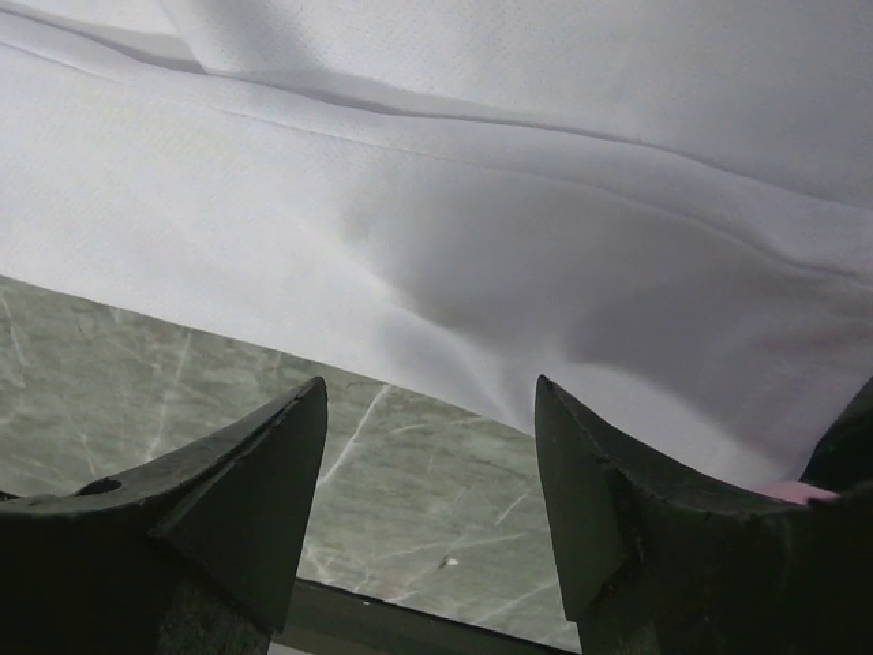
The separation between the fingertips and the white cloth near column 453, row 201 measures 0.05 m.
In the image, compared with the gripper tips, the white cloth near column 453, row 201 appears higher.
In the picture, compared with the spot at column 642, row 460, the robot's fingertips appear higher.
